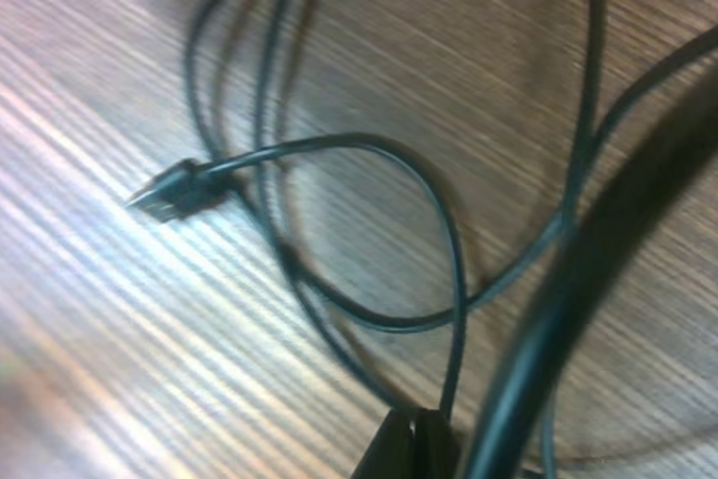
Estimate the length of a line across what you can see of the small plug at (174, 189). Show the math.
Real size ~ 1.5 cm
Opposite edges: (165, 170), (187, 214)
Size in pixels = sqrt((187 - 165)**2 + (214 - 170)**2) = 49 px
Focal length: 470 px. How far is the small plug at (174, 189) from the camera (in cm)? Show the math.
Depth = focal length * real size / size in pixels = 470 * 1.5 / 49 = 14.4 cm
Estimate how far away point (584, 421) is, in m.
0.12
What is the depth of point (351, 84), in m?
0.13
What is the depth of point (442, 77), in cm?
12.1
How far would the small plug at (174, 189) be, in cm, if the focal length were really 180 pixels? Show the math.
Depth = focal length * real size / size in pixels = 180 * 1.5 / 49 = 5.5 cm
